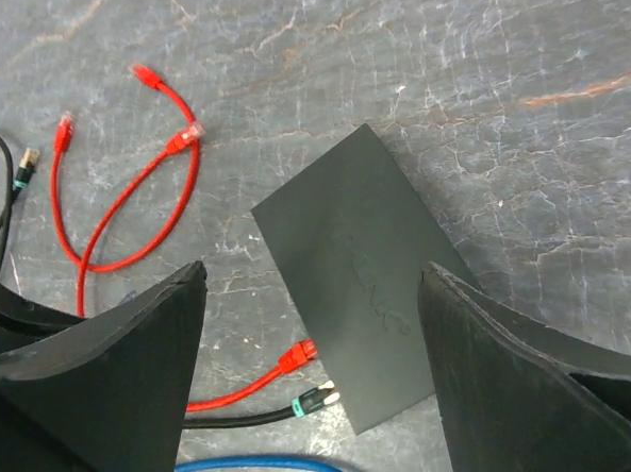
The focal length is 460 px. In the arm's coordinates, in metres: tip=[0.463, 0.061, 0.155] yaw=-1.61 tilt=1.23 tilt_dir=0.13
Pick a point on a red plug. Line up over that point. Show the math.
Red plug: pixel (297, 356)
Where the gripper would land: (419, 313)
Gap right in the picture ≈ -0.074 m
Gap up in the picture ≈ -0.025 m
Picture right, in the arm's axes = (cos(yaw), sin(yaw)) = (cos(-1.61), sin(-1.61)) = (-0.039, -0.999)
Picture up, in the arm's axes = (-sin(yaw), cos(yaw)) = (0.999, -0.039)
Move = gap right × picture right + gap up × picture up = -0.074 × (-0.039, -0.999) + (-0.025) × (0.999, -0.039) = (-0.022, 0.075) m
New position = tip + move = (0.463, 0.061) + (-0.022, 0.075) = (0.441, 0.136) m
Length of the move = √((-0.022)² + 0.075²) = 0.078 m
Already lined up (within 0.02 m)? 0.078 ≥ 0.02, so no
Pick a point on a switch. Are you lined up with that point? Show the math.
Switch: pixel (361, 270)
Where the gripper would land: (419, 313)
Gap right in the picture ≈ -0.026 m
Gap up in the picture ≈ 0.024 m
Picture right, in the arm's axes = (cos(yaw), sin(yaw)) = (cos(-1.61), sin(-1.61)) = (-0.039, -0.999)
Picture up, in the arm's axes = (-sin(yaw), cos(yaw)) = (0.999, -0.039)
Move = gap right × picture right + gap up × picture up = -0.026 × (-0.039, -0.999) + 0.024 × (0.999, -0.039) = (0.025, 0.025) m
New position = tip + move = (0.463, 0.061) + (0.025, 0.025) = (0.488, 0.086) m
Length of the move = √(0.025² + 0.025²) = 0.035 m
Lined up (within 0.02 m)? 0.035 ≥ 0.02, so no
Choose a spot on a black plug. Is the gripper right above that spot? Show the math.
Black plug: pixel (317, 398)
Where the gripper would land: (419, 313)
Gap right in the picture ≈ -0.059 m
Gap up in the picture ≈ -0.048 m
Picture right, in the arm's axes = (cos(yaw), sin(yaw)) = (cos(-1.61), sin(-1.61)) = (-0.039, -0.999)
Picture up, in the arm's axes = (-sin(yaw), cos(yaw)) = (0.999, -0.039)
Move = gap right × picture right + gap up × picture up = -0.059 × (-0.039, -0.999) + (-0.048) × (0.999, -0.039) = (-0.046, 0.061) m
New position = tip + move = (0.463, 0.061) + (-0.046, 0.061) = (0.417, 0.122) m
Length of the move = √((-0.046)² + 0.061²) = 0.076 m
Lined up (within 0.02 m)? 0.076 ≥ 0.02, so no
